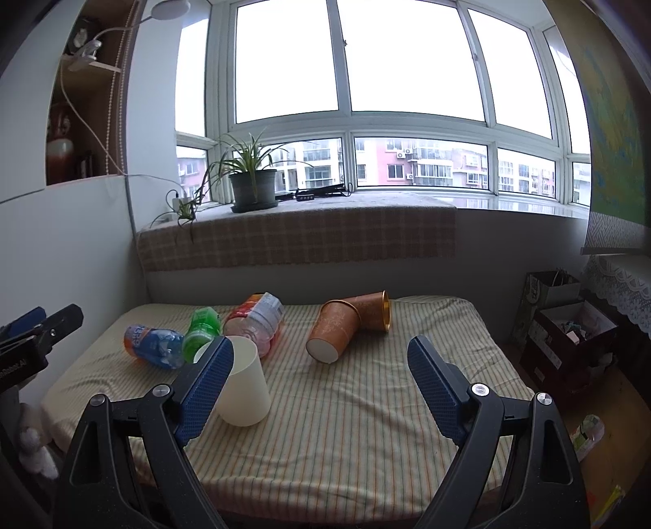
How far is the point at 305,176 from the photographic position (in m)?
1.30

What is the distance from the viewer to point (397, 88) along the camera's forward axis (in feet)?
3.54

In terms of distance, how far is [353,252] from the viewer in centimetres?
60.0

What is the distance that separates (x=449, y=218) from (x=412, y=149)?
2.811 ft

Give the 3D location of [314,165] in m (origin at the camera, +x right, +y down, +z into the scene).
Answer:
(-0.033, -0.567, 1.268)

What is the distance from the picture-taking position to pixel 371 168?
1250 mm

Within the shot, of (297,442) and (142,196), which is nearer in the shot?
(297,442)

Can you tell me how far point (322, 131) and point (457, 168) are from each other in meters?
0.79

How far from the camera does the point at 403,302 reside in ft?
1.60

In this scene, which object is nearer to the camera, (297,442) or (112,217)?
(297,442)

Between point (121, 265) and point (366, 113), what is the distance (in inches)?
51.24

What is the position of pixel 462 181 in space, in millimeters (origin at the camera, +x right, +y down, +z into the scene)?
(822, -519, 1228)

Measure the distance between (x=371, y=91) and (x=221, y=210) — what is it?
103.4cm

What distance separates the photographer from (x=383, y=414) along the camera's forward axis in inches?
10.02

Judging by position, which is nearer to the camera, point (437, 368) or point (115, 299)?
point (437, 368)

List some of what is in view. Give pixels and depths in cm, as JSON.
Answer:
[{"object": "orange paper cup", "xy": [333, 331], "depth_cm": 34.9}]

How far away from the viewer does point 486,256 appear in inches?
22.80

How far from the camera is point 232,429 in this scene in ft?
0.80
